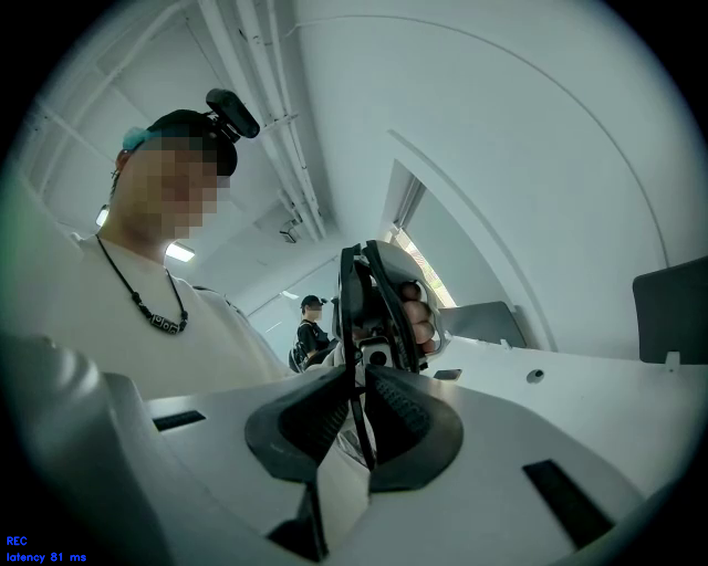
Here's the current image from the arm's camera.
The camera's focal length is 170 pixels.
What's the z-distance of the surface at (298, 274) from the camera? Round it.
260 cm.
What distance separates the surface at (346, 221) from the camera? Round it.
209 cm.
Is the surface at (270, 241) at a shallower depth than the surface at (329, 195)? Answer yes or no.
No.
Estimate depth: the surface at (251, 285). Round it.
254 cm.
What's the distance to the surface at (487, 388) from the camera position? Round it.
48 cm.
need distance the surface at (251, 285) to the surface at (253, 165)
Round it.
183 cm.
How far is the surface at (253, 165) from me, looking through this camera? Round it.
157 cm.
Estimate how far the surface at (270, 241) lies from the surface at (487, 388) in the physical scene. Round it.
311 cm.
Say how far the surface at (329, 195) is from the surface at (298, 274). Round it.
131 cm.
